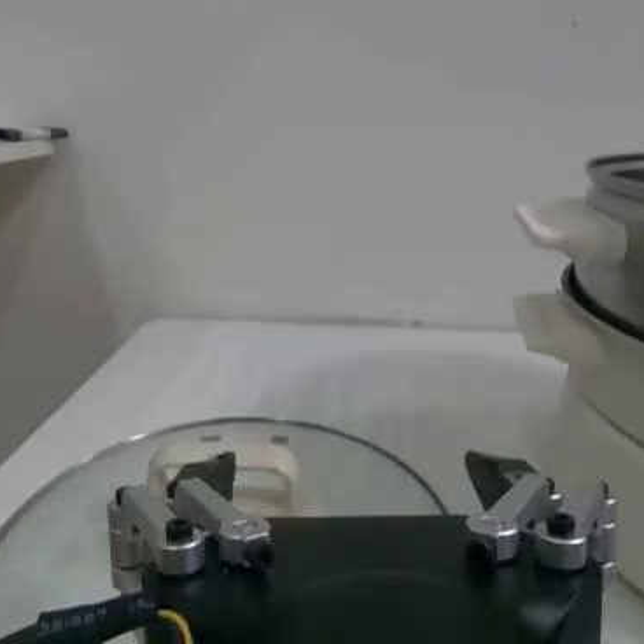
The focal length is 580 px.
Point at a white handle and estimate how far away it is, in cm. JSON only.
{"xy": [567, 228], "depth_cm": 29.9}
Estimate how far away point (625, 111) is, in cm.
57.6
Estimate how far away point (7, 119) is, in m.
0.660
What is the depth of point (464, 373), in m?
0.581
